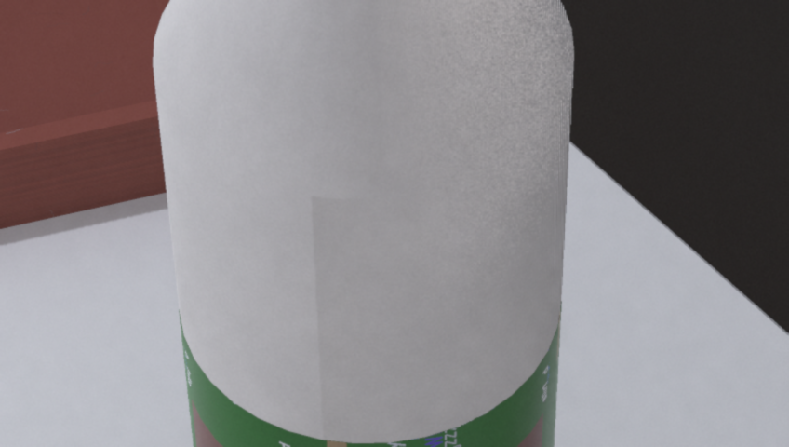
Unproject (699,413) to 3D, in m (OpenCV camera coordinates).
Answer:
(0.090, 0.056, 0.782)

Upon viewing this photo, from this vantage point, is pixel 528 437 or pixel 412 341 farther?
pixel 528 437

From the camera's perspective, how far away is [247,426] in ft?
1.93

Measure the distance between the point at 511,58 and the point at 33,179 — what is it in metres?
0.33

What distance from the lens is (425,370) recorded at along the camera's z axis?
0.56 metres

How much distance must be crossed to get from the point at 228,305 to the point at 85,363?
244 mm

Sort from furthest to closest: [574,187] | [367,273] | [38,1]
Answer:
[38,1], [574,187], [367,273]

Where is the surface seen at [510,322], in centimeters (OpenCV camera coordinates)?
(2.5, 2.1, 56.9)

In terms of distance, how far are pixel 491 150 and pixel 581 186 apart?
0.32 metres

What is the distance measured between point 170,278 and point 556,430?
133mm

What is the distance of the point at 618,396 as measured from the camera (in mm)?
787

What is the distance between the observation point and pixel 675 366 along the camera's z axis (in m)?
0.80

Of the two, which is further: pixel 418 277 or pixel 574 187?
pixel 574 187

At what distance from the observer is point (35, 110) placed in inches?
34.24

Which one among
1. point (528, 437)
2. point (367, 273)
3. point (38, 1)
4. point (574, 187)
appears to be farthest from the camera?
point (38, 1)

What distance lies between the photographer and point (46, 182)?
828 millimetres

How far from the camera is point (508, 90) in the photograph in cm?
52.8

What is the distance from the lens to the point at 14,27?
0.90 m

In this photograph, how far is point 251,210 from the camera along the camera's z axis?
534 millimetres

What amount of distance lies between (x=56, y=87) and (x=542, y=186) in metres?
0.36

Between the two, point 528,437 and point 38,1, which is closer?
point 528,437

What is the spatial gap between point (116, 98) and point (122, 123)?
0.178 feet

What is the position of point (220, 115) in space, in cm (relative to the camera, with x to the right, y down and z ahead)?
(-3.5, -2.2, 52.8)
